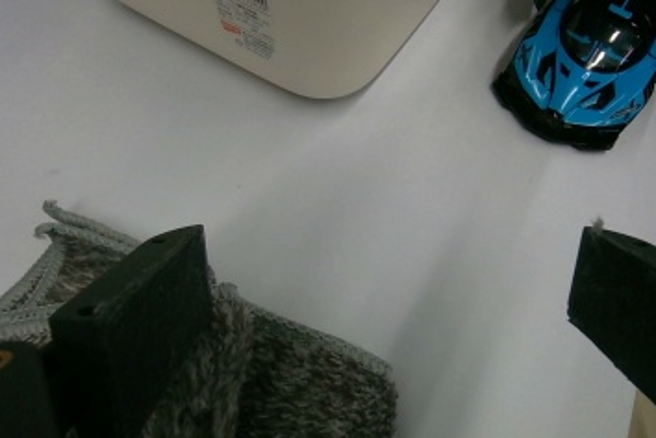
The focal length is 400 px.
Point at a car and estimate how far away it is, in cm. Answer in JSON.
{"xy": [573, 86], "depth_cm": 19.4}
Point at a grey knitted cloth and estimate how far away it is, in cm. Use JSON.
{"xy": [273, 379], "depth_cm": 12.2}
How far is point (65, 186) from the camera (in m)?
0.175
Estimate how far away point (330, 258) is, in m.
0.170
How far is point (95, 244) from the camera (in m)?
0.144
